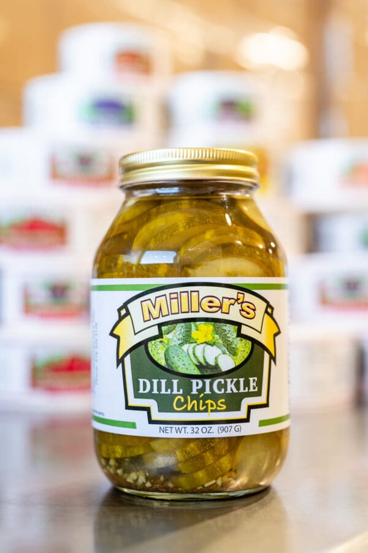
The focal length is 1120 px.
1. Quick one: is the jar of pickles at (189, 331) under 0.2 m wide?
yes
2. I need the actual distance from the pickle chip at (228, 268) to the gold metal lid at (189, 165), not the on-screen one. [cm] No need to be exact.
5 cm
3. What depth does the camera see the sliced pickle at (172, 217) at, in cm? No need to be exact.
56 cm
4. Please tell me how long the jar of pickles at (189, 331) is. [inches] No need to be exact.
7 in
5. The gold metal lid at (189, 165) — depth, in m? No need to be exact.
0.55 m
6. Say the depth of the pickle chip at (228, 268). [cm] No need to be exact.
55 cm
